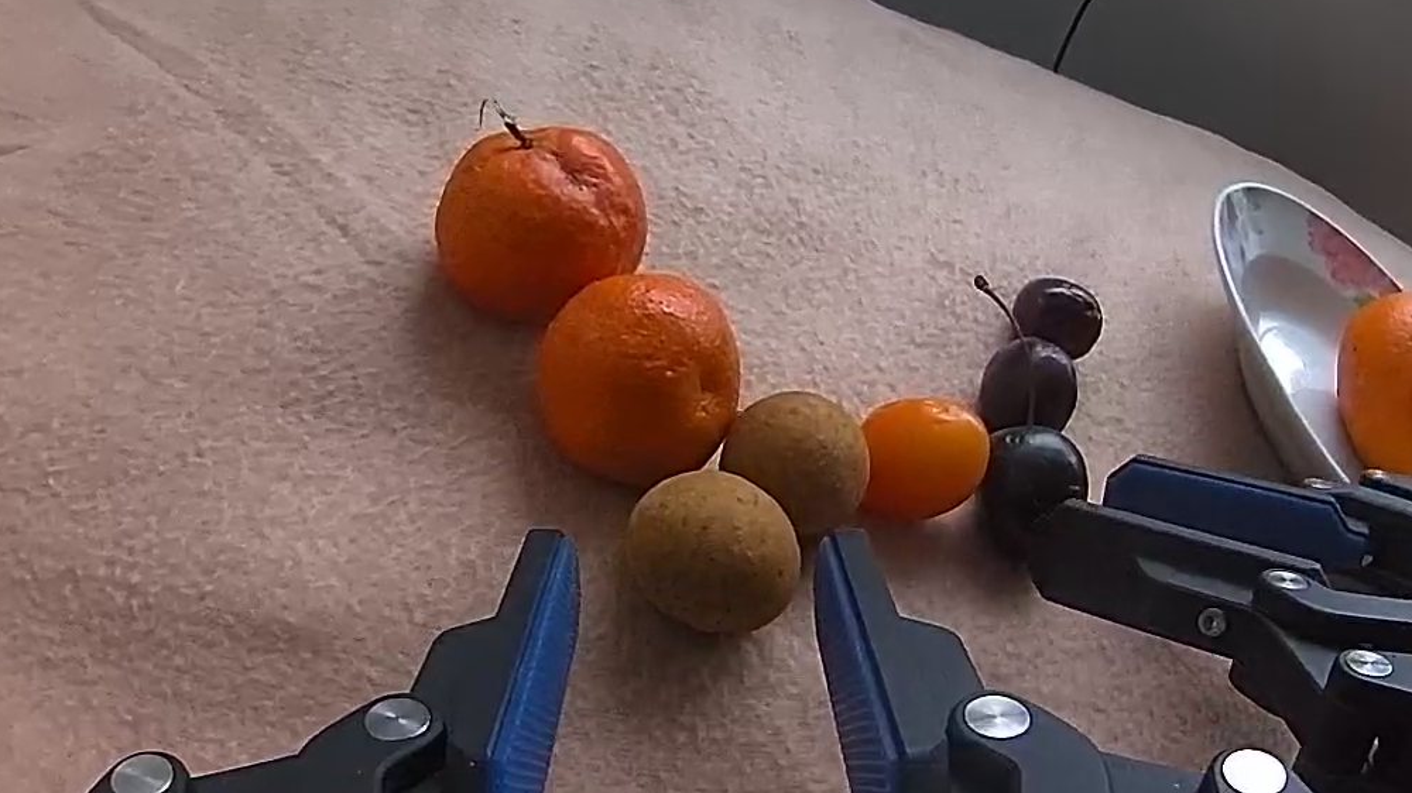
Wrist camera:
**How wide do my fingers need to spread to hold the large orange seen at (538, 218)? (in mm) Just the number.**
40

**Say which is more distant from the camera: the large orange seen at (538, 218) or the white flowered plate.**
white flowered plate

**How much distance separates the camera from the pink cloth? (in mm) Just the number.**
121

**Give the 3D distance separating the large orange seen at (538, 218) and the white flowered plate seen at (1298, 275). (in mm) Just the number.**
290

